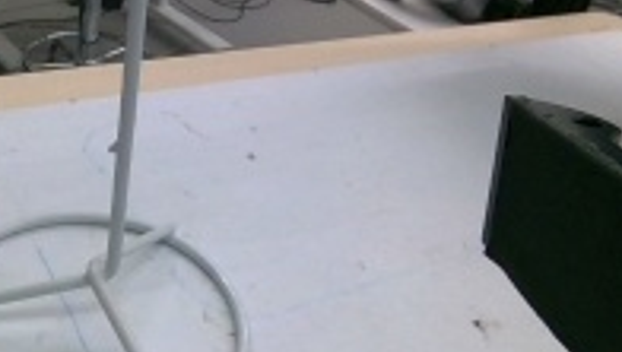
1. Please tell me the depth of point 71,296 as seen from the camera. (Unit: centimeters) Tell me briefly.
Somewhere near 29.7cm.
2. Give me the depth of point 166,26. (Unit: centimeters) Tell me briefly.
Estimated at 211.6cm.
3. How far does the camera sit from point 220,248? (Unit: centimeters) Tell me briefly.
Estimated at 34.8cm.
